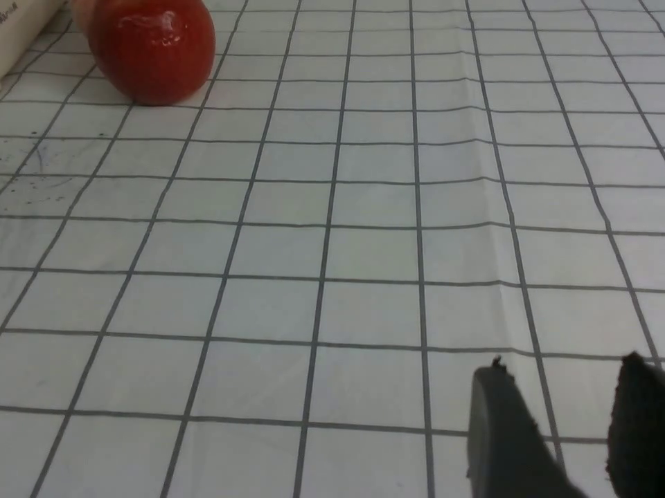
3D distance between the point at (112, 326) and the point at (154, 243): 5.9 cm
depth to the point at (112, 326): 29.4 cm
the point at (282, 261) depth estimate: 32.3 cm
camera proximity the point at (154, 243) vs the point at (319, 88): the point at (154, 243)
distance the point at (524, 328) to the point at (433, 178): 11.9 cm
